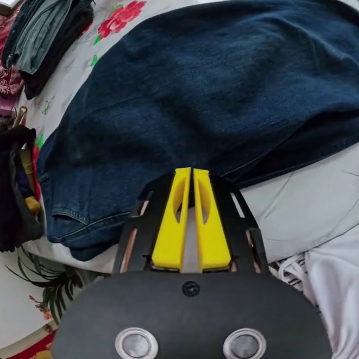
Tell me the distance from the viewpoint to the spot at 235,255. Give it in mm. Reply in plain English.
Seen from the camera, the spot at 235,255 lies at a depth of 64 millimeters.

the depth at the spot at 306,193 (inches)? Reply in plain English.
In this image, the depth of the spot at 306,193 is roughly 6 inches.

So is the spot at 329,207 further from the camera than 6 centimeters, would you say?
yes

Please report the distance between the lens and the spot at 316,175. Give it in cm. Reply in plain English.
The depth of the spot at 316,175 is 16 centimeters.

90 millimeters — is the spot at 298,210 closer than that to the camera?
no

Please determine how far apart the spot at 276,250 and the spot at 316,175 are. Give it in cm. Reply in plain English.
distance from the spot at 276,250 to the spot at 316,175 is roughly 13 centimeters

